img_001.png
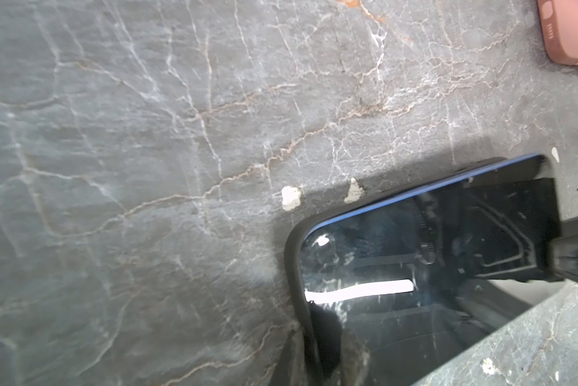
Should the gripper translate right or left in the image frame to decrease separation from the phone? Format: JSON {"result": "right"}
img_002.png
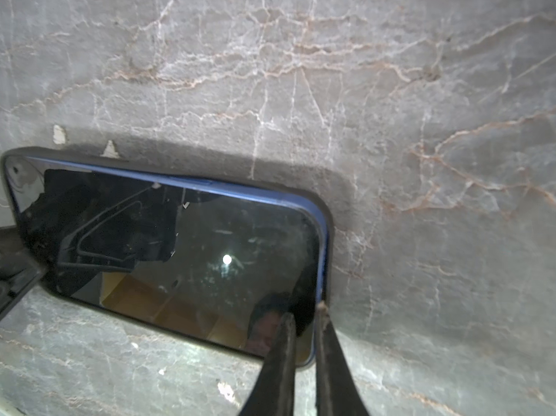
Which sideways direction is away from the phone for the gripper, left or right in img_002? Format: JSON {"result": "right"}
